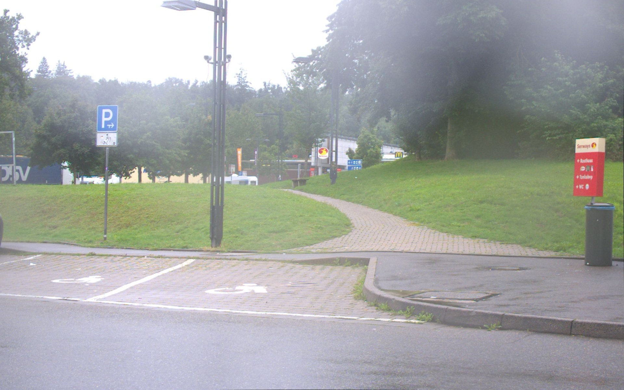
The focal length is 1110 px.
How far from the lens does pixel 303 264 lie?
19.6 meters

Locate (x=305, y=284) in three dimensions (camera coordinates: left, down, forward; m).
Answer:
(0.06, 1.38, 16.59)

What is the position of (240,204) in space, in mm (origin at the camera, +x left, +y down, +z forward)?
(1739, 339, 28066)

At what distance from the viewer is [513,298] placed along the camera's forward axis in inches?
524

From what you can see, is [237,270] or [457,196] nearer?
[237,270]

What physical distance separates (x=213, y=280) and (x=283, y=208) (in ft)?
33.9

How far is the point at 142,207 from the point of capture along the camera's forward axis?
1144 inches

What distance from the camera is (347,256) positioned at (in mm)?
19393

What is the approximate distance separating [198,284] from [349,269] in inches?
119

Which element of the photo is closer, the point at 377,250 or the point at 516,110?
the point at 377,250

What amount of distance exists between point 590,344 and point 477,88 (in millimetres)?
35756

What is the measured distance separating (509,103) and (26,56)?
23.5 meters

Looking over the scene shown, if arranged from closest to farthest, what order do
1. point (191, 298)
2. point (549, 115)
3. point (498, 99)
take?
1. point (191, 298)
2. point (549, 115)
3. point (498, 99)

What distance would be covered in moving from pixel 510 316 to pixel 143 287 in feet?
21.9

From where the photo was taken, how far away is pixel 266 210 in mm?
27162

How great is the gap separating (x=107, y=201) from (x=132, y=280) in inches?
515

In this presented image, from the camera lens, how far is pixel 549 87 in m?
43.5

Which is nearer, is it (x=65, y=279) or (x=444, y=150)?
(x=65, y=279)

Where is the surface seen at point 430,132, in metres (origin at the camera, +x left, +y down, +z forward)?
(-5.37, -2.61, 49.68)

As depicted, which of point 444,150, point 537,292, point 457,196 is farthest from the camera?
point 444,150

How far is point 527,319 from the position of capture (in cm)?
1101

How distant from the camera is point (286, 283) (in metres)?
16.7

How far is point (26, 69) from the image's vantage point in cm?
5334
